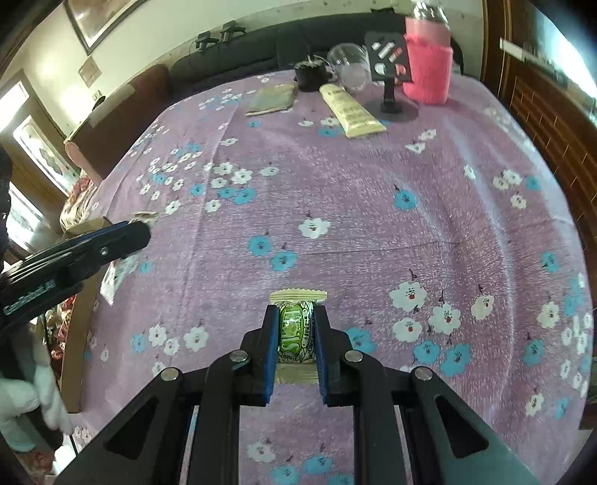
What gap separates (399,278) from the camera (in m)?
0.16

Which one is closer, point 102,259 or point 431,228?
point 102,259

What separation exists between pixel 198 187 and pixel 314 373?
258 mm

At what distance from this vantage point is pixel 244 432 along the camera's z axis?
0.426ft

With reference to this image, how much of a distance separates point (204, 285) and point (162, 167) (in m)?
0.27

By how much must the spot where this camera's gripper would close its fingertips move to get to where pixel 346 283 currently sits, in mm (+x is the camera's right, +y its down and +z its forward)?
(37, -14, 41)

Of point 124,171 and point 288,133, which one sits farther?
point 124,171

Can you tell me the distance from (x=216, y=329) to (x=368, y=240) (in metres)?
0.14

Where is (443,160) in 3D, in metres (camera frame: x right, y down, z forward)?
(0.156, -0.097, 0.192)

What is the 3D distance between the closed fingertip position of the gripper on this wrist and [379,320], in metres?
0.06

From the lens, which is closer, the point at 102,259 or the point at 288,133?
the point at 102,259

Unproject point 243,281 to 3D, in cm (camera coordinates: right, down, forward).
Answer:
(-4.5, 2.4, 19.3)

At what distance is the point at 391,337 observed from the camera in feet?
0.47

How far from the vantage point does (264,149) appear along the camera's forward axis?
0.27m

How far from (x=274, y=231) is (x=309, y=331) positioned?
0.12 m

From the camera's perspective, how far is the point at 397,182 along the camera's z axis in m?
0.20

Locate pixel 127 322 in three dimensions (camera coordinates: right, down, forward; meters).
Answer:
(-0.189, 0.078, 0.200)

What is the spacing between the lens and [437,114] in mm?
238

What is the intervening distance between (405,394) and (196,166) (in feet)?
1.13

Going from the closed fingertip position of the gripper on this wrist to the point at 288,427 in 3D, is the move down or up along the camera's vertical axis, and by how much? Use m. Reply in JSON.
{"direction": "down", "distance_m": 0.086}

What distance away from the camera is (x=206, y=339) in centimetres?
17.4

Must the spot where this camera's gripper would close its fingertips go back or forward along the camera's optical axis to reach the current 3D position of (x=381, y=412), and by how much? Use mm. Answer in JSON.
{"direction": "back", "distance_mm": 79}

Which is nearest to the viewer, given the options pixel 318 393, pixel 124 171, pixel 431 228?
pixel 318 393

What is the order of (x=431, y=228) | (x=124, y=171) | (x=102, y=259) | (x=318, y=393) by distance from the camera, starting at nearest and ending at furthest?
(x=102, y=259) < (x=318, y=393) < (x=431, y=228) < (x=124, y=171)

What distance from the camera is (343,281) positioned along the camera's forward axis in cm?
17.1

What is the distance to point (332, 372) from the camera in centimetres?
7.3

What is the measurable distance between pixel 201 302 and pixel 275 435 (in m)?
0.13
